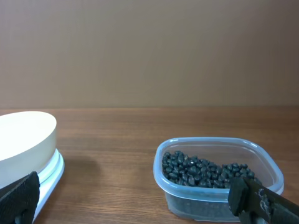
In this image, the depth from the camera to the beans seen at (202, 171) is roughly 28.7 centimetres.
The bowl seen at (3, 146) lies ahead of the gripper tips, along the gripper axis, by 23.8 centimetres.
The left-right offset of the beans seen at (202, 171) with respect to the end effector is 9.1 centimetres to the right.
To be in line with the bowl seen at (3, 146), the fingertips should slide 25.1 centimetres to the left.
